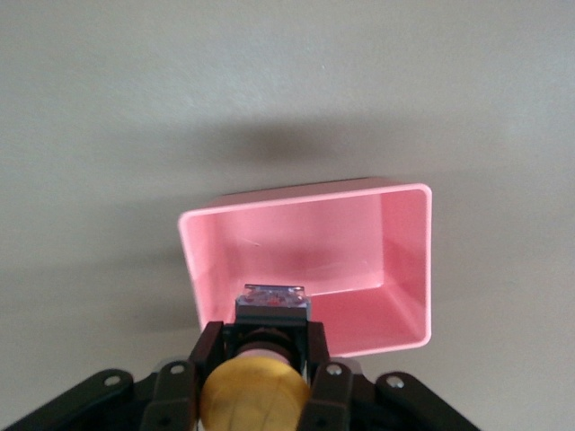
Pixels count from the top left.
The offset in depth of point <552, 127> relative to the yellow button near <252, 391> is 15.4cm.
Of point <166, 167> and point <144, 365>, the lower depth value goes to point <166, 167>.
Of point <536, 342> and point <338, 212>, the one nearer the lens is point <338, 212>.
Point <286, 94> lies at roughly 24.8cm from the camera.
From where the picture was taken, point <518, 203> is about 28.3cm away.
